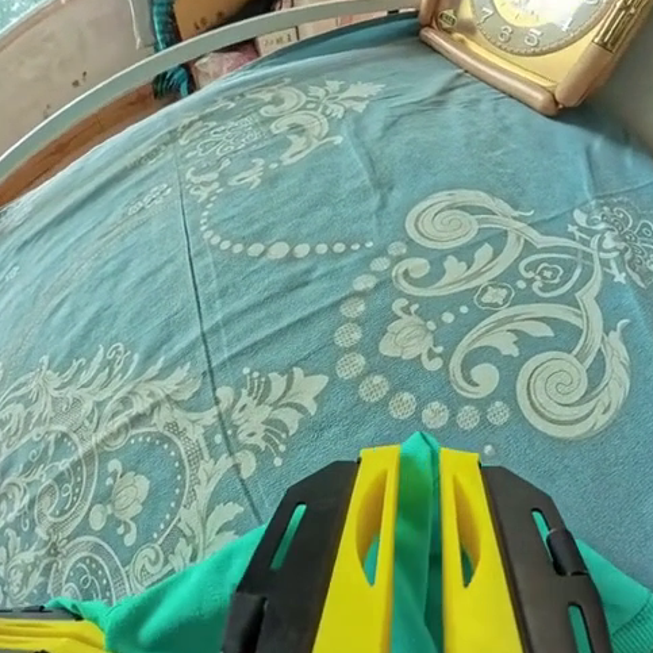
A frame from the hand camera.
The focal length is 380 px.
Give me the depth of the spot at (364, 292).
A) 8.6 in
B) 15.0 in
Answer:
B
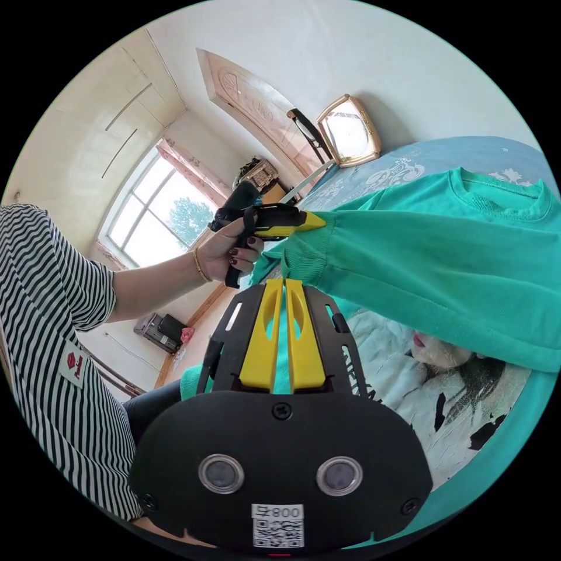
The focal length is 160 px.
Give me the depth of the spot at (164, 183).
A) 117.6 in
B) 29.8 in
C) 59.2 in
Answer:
A
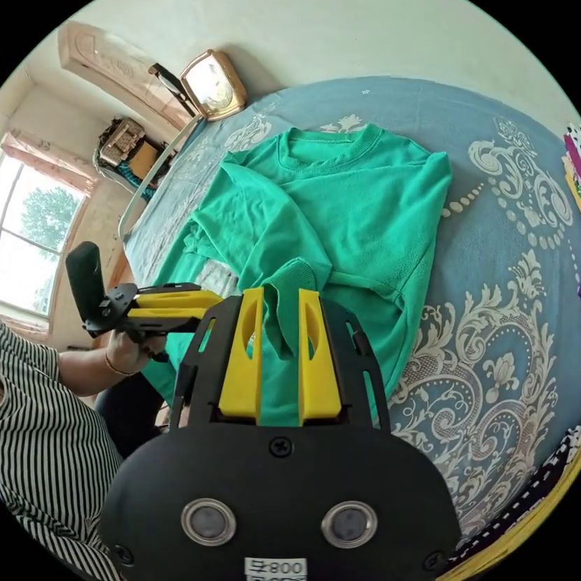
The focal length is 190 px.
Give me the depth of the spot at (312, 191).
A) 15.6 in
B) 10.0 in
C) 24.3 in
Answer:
A
